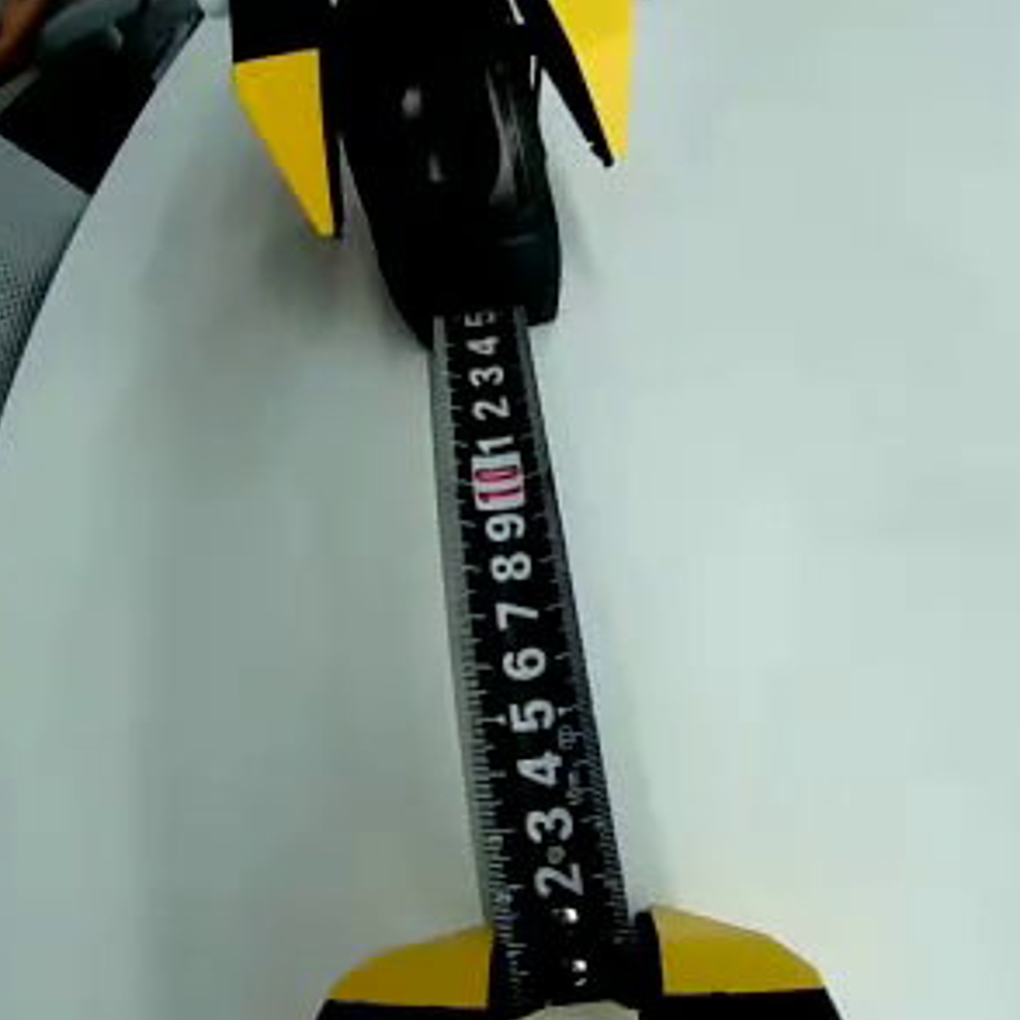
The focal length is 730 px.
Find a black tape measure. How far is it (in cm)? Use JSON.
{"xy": [546, 841], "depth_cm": 12.1}
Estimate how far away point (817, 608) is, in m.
0.15
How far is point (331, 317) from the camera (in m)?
0.19
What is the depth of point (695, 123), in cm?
21.5
